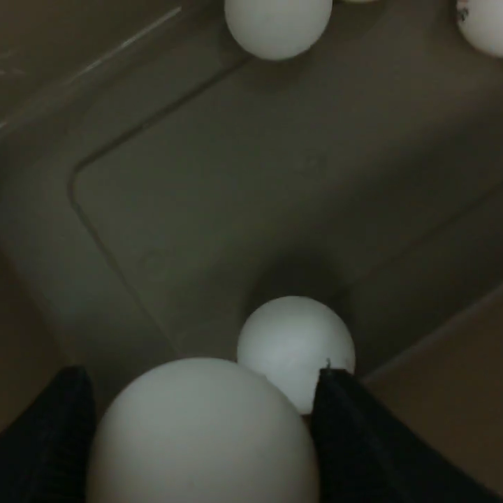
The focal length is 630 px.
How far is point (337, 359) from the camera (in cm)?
21.9
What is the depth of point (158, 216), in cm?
25.9
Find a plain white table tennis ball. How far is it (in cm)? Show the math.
Position in the image: (275, 26)
Endpoints: (230, 30), (324, 30)
Size in the image = 324 - 230 = 94 px
Physical size ~ 3.6 cm
Depth = focal length * physical size / size in the image = 630 * 3.6 / 94 = 24.1 cm
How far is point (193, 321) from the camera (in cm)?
25.2
